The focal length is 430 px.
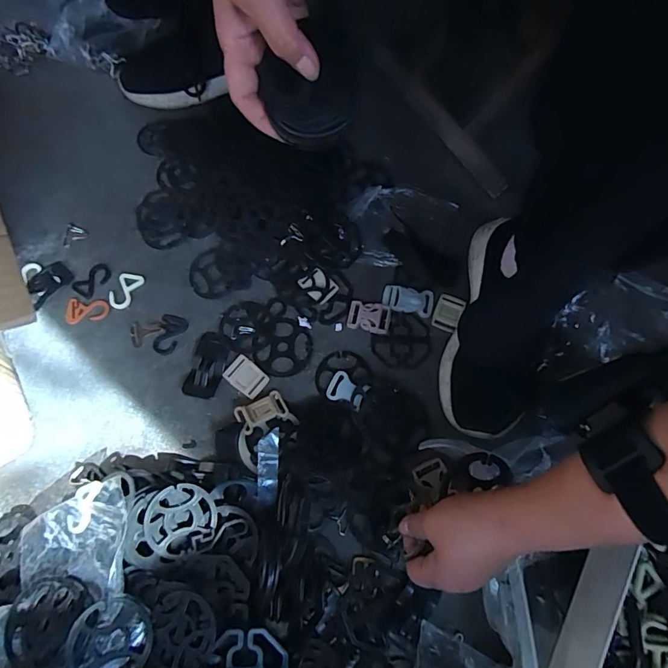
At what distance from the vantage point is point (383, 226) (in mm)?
525

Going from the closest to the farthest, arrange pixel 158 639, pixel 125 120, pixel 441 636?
1. pixel 158 639
2. pixel 441 636
3. pixel 125 120

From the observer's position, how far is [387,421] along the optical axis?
1.473 feet

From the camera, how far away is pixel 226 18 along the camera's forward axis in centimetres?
26.7

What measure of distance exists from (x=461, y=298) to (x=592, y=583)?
0.943 feet

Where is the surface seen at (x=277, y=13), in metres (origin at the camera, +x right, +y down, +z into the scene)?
(-0.033, -0.187, 0.253)

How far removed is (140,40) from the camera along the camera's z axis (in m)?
0.589

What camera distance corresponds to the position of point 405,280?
0.504 metres

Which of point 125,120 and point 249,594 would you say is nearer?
point 249,594

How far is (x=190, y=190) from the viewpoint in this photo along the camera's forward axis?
0.524 m

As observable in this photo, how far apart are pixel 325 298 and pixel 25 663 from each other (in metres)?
0.405

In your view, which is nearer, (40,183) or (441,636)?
(441,636)

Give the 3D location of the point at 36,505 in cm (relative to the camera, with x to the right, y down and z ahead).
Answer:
(-28.1, 16.2, 41.1)

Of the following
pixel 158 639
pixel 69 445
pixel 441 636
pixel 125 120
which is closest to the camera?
pixel 158 639

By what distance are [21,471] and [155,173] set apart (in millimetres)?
360

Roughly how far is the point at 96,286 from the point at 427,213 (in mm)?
394

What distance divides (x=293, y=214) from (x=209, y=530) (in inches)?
13.31

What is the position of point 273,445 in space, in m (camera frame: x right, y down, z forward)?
(-0.054, 0.100, 0.388)

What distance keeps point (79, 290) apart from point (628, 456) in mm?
519

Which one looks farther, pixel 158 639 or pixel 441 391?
pixel 441 391

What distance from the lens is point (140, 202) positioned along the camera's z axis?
1.701 ft

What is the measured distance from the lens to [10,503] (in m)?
0.415

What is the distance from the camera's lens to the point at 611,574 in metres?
0.334
